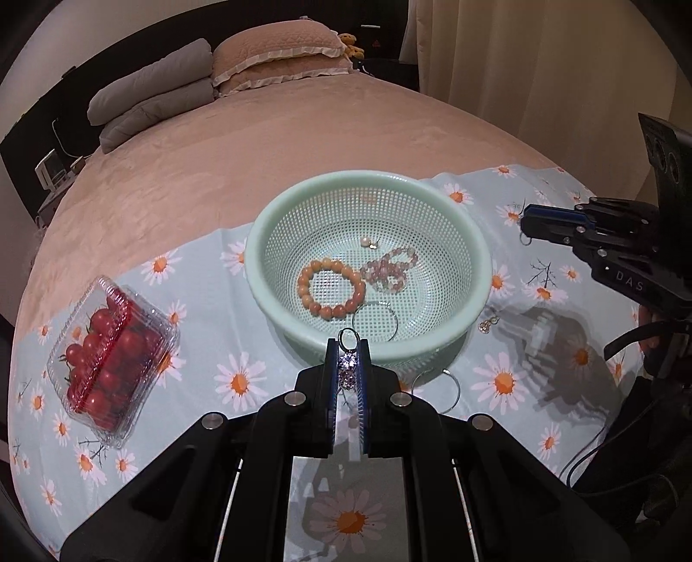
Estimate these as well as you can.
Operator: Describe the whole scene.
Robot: A pale green plastic basket holding beaded bracelets and other jewelry sits on a light blue cloth printed with daisies, with a clear pack of small red tomatoes to its left. A black gripper reaches in from the bottom with a shiny piece of jewelry in its jaws, and another black gripper is at the right. Behind them are a bed with a peach cover, pink and grey pillows, and a cream curtain.
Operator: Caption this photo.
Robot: Gripper sorting jewelry by a green basket.
Operator: does the basket at (471, 255) sit closer to the lens than the bed at (259, 142) does
Robot: Yes.
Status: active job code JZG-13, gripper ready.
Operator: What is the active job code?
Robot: JZG-13
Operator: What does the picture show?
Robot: A black gripper holds a small piece of jewelry in front of a pale green basket of bracelets on a daisy-patterned cloth, with a bed behind.
